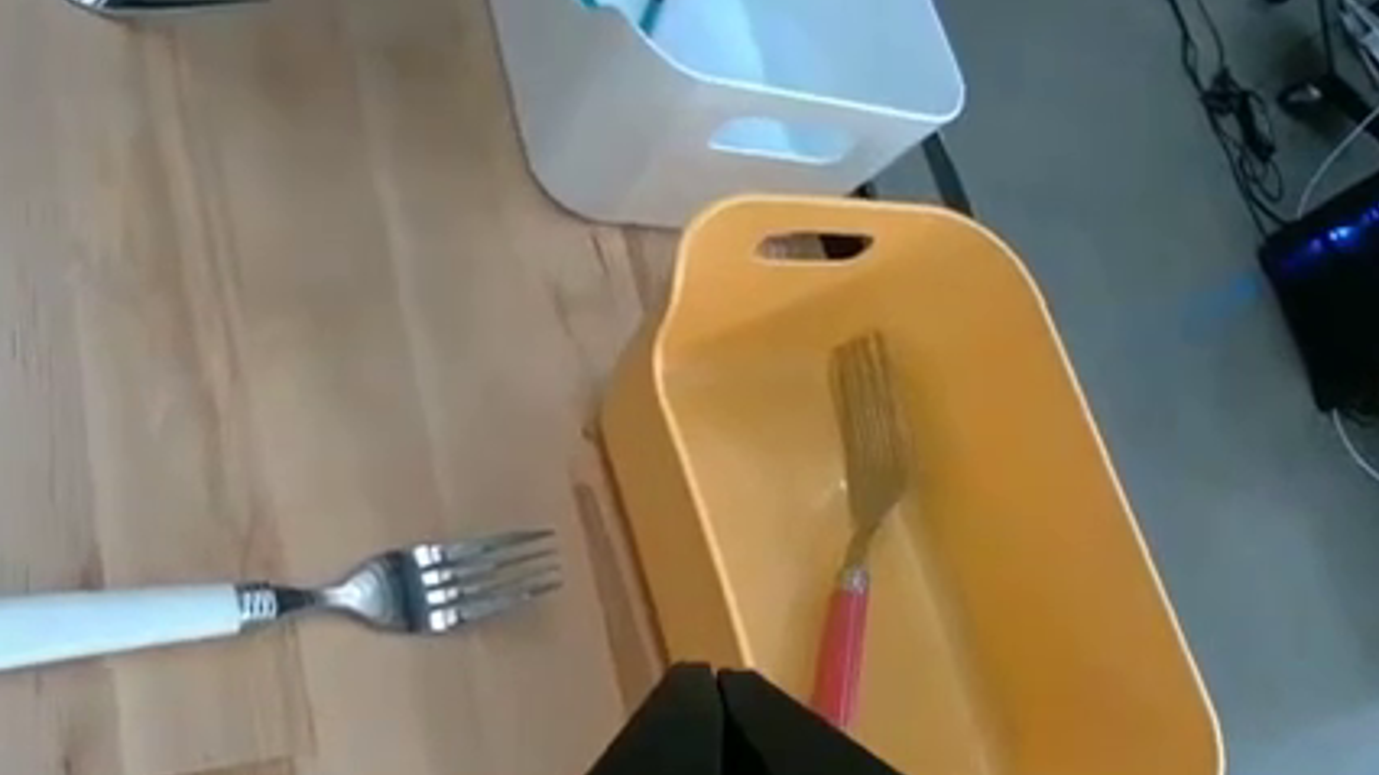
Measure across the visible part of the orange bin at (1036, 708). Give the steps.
Physical size ~ 15.2 cm
Edge pixels: (667, 648), (1108, 466)
Size in the image = sqrt((1108 - 667)**2 + (648 - 466)**2) = 477 px
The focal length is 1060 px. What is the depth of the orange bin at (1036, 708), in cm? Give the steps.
Depth = focal length * physical size / size in the image = 1060 * 15.2 / 477 = 33.8 cm
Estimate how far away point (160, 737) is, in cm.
24.7
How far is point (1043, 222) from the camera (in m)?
2.152
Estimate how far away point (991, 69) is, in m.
2.268
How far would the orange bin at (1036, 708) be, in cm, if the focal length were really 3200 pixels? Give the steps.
Depth = focal length * physical size / size in the image = 3200 * 15.2 / 477 = 102.0 cm
